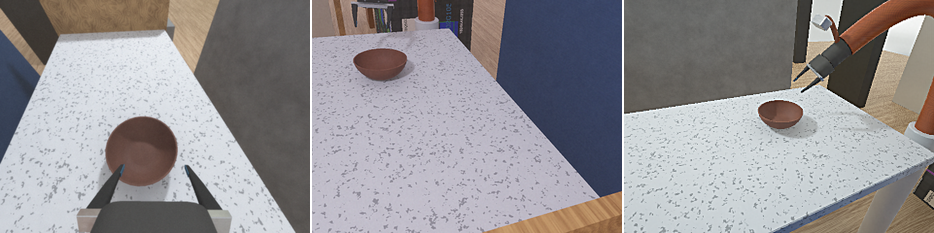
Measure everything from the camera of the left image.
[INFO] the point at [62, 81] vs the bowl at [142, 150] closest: the bowl at [142, 150]
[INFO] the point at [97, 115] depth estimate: 32.0 cm
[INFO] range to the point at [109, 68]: 43.8 cm
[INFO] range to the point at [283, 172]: 46.1 cm
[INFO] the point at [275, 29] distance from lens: 41.7 cm
